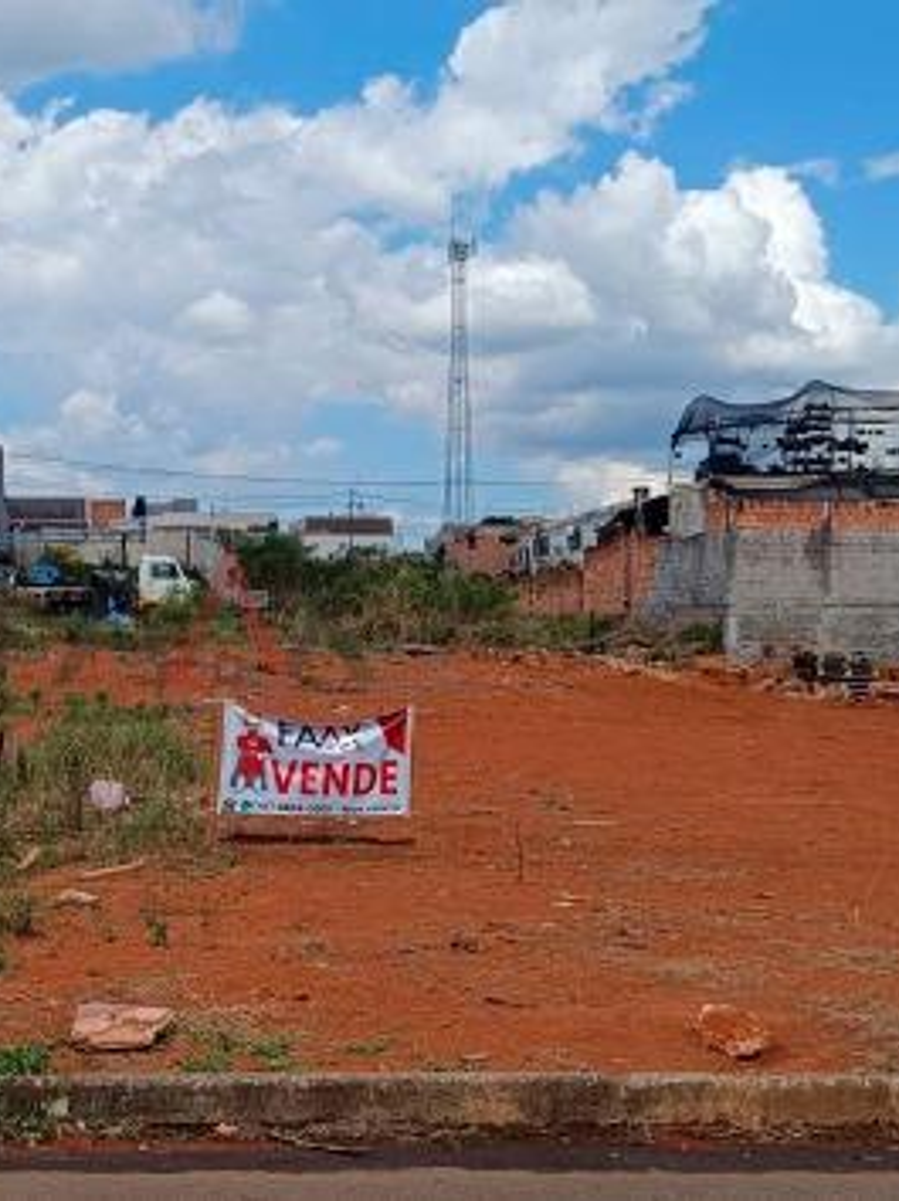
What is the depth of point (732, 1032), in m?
6.883
